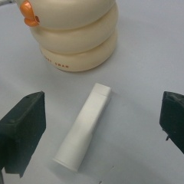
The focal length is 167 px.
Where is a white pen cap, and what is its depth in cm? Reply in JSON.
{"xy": [85, 128], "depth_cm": 15.4}
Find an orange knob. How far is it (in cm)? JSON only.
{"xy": [28, 13], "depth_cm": 14.2}
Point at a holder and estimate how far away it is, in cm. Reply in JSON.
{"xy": [76, 36], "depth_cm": 16.1}
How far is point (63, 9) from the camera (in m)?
0.13
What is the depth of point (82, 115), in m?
0.16
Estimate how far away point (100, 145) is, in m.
0.16
